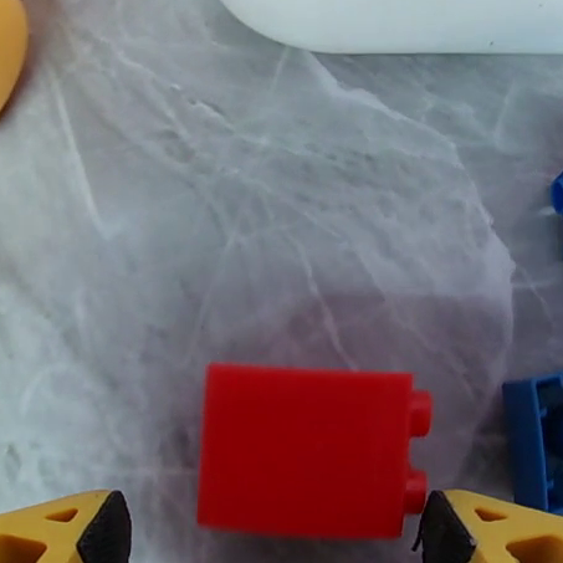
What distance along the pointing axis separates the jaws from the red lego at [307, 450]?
7mm
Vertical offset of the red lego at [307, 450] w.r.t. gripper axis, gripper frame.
13mm up
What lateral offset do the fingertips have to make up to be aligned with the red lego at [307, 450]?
5mm to the right
